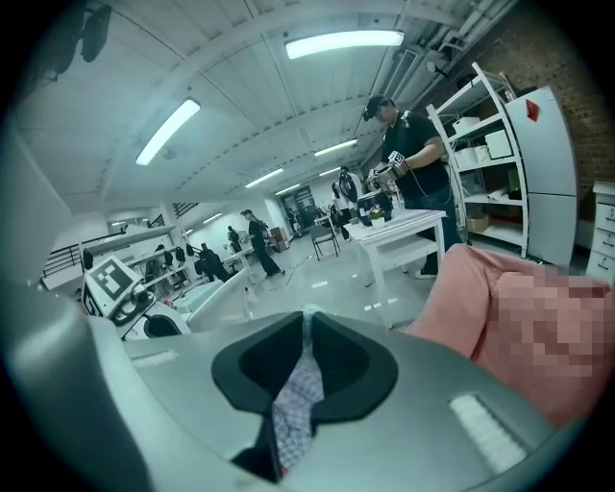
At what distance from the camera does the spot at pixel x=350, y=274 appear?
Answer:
Roughly 2.111 m.
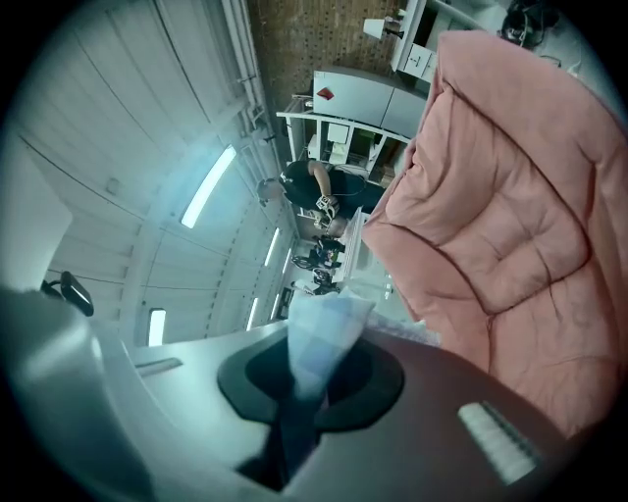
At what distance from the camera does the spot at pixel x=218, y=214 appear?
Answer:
Roughly 2.324 m.
